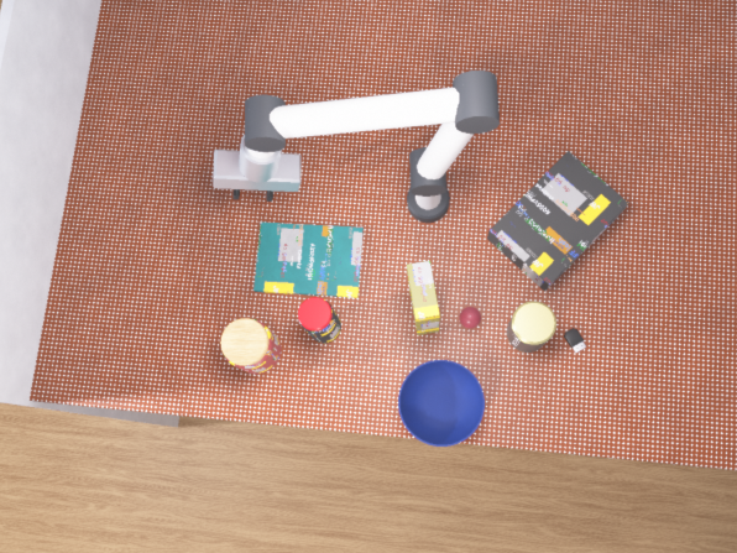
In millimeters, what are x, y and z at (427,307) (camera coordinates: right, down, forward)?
(95, 50, 1326)

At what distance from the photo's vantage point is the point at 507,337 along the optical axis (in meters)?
1.470

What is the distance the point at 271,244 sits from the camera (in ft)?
5.056

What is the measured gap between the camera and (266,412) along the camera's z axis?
4.860 feet

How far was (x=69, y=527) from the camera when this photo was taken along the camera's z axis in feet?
7.781

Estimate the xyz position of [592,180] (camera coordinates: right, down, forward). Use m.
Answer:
(0.403, -0.173, 1.473)

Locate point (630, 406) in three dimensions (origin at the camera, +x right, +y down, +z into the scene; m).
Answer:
(0.460, 0.228, 1.437)

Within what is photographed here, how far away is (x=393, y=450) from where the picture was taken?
235.2cm

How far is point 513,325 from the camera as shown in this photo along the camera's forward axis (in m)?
1.375

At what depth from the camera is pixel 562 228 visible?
1.458 m

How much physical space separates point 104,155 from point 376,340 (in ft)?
2.138

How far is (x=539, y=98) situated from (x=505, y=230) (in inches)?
11.63

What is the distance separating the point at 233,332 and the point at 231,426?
3.532ft

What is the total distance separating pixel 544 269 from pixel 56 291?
91.2 centimetres

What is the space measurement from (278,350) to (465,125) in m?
0.575

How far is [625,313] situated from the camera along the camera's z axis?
1.473 meters

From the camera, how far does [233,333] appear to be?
1396 millimetres

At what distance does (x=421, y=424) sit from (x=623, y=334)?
39.8 centimetres
